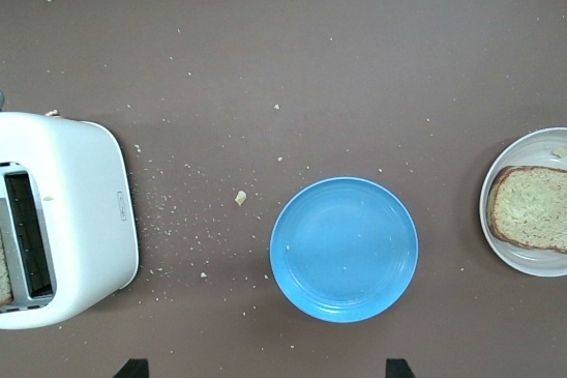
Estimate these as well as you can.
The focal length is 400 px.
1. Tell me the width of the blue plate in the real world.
196 mm
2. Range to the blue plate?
551 mm
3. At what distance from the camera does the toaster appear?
391 mm
